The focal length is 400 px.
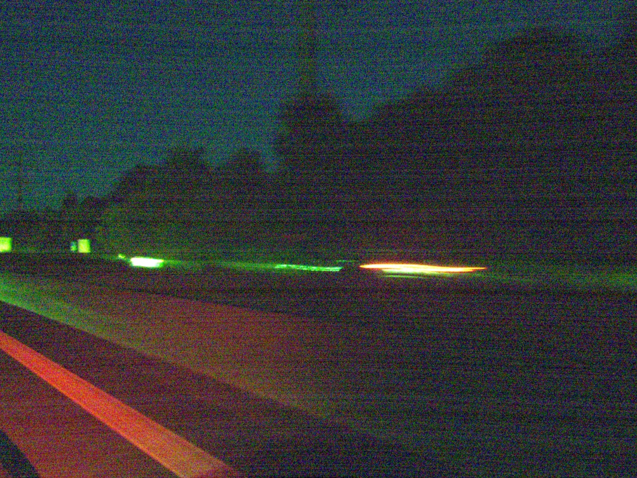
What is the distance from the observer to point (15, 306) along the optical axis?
9852 millimetres

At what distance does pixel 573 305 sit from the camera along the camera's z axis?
8.72ft

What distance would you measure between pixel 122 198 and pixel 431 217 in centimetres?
6018

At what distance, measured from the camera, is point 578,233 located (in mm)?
22642

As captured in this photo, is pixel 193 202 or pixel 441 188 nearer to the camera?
pixel 441 188

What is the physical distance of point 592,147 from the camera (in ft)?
70.1

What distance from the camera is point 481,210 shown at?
24.4m

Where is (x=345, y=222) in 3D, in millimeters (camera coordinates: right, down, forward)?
(2207, -1395, 33275)

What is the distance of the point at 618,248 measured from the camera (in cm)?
2027

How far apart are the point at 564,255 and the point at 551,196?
4.73 m

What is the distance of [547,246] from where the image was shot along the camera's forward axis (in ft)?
74.9

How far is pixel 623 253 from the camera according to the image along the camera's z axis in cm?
2041

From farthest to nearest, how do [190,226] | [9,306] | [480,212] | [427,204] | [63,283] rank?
[190,226] > [427,204] > [480,212] > [9,306] > [63,283]

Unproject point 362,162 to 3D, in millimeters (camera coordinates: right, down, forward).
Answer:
(3954, -6778, 36195)

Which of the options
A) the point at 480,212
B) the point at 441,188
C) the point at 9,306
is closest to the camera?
the point at 9,306

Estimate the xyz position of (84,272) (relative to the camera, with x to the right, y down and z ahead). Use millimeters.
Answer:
(-4966, 687, 8326)

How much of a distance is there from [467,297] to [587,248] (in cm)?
2206

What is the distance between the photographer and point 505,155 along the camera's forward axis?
26.0 meters

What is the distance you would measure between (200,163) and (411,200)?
131ft

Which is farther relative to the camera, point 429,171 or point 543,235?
point 429,171

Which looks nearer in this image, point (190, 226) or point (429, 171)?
point (429, 171)

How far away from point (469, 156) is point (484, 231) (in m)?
6.37

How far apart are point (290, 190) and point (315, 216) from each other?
433 centimetres
